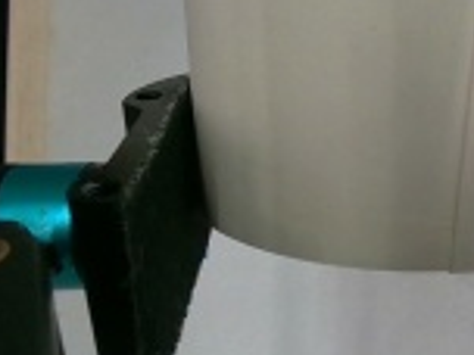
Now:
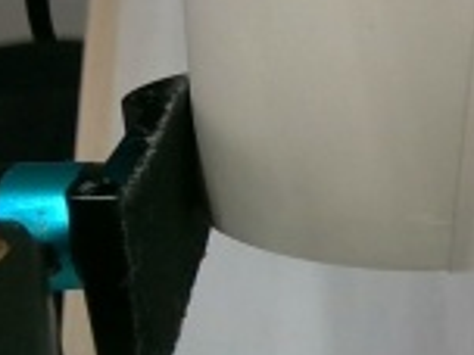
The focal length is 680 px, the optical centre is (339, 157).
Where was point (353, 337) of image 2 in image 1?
hidden
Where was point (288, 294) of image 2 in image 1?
hidden
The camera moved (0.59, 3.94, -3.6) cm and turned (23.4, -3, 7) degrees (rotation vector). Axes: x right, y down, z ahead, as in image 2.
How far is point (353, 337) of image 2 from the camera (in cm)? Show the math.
Same point in image 1: hidden, so can't triangulate
Estimated depth ≈ 19.9 cm
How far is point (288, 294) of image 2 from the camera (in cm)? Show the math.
Same point in image 1: hidden, so can't triangulate
Estimated depth ≈ 20.6 cm
